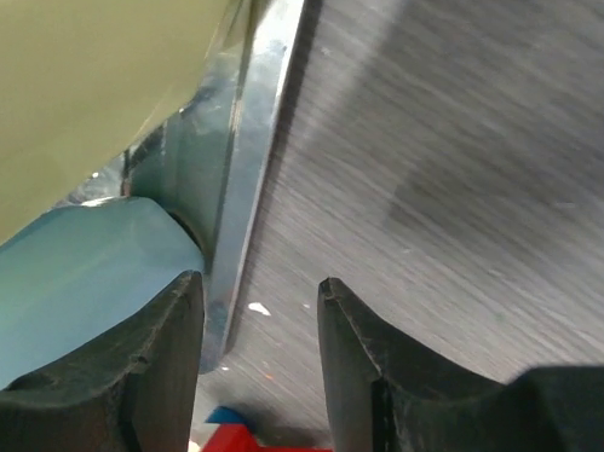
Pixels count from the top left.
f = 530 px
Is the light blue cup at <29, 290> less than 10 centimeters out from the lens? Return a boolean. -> False
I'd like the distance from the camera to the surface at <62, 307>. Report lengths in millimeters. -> About 177 millimeters.
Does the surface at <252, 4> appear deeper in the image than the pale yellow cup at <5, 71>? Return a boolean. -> True
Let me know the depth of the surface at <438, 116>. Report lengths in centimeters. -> About 13.9 centimeters.
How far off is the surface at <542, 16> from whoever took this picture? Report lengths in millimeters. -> It's roughly 114 millimeters from the lens.
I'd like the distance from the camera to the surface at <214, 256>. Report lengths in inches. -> It's about 8.6 inches away.
